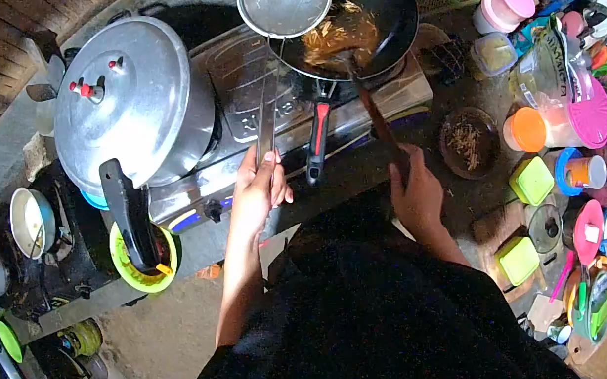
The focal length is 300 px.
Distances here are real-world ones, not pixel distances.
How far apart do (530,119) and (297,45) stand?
636 mm

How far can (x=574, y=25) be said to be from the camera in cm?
45.5

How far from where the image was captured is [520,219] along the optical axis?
699mm

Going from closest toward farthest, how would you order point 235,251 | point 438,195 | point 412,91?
point 235,251, point 438,195, point 412,91

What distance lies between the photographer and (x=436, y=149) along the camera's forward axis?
2.343ft

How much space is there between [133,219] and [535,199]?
2.970ft

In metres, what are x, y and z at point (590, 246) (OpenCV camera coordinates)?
(0.898, 0.203, 0.623)

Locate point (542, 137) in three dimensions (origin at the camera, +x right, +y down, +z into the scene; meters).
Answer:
(0.650, -0.138, 0.634)

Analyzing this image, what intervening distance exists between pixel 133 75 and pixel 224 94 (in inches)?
10.13

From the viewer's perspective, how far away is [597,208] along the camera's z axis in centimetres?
60.2

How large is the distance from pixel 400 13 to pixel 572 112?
50.0cm

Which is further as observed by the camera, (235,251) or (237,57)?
(237,57)

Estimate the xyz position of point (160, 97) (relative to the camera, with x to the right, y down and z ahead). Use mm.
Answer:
(-209, -128, 389)

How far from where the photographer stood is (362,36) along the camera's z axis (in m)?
0.574

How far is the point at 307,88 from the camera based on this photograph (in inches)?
24.19

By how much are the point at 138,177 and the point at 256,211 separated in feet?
0.679

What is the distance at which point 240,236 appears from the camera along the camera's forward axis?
0.361 m

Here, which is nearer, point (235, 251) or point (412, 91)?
point (235, 251)

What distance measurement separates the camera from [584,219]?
62.2cm

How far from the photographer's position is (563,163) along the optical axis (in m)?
0.601

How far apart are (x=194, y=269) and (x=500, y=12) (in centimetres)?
109.8

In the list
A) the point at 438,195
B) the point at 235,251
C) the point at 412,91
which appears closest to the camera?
the point at 235,251
